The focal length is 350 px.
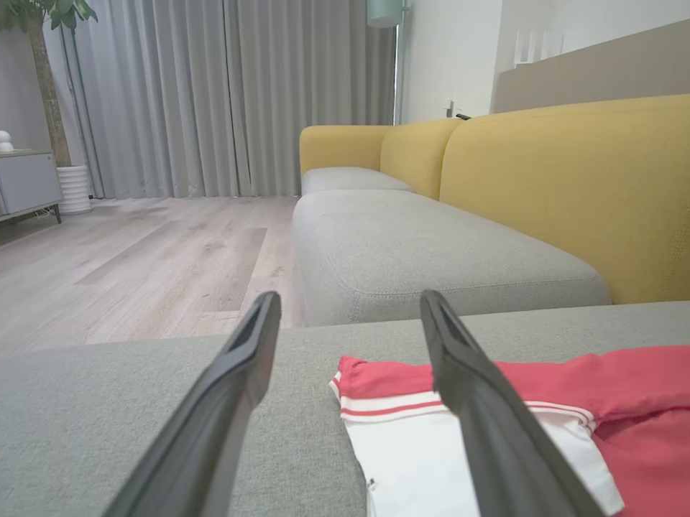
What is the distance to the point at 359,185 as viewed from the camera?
1810 mm

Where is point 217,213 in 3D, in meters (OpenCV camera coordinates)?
(-0.995, -0.350, 2.760)

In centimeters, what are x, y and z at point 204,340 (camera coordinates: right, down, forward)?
(-15.4, 9.0, 38.0)

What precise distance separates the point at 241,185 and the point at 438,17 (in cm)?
220.0

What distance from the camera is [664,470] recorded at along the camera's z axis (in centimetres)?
18.1

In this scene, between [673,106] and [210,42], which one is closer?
[673,106]

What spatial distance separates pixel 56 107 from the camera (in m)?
2.535

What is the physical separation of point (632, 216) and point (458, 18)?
191.8cm

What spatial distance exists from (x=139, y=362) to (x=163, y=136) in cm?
354.2

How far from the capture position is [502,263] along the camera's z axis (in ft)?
2.151

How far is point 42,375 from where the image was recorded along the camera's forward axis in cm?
31.4

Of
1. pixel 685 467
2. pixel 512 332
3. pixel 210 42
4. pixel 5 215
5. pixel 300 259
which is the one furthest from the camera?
pixel 210 42

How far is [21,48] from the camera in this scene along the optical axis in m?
2.493

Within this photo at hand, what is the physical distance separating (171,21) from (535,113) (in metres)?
3.282

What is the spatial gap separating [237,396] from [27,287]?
5.986 ft

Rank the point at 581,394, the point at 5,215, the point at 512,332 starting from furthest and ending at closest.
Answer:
the point at 5,215
the point at 512,332
the point at 581,394

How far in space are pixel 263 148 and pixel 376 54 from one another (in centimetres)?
138.1

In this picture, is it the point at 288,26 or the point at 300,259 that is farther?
the point at 288,26

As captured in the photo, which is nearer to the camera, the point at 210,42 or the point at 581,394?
the point at 581,394

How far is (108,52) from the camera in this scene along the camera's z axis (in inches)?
119.63

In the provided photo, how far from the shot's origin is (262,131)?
3406 mm

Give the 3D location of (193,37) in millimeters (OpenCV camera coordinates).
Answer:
(-1320, -1931, 3096)

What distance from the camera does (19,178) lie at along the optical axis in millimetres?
2027
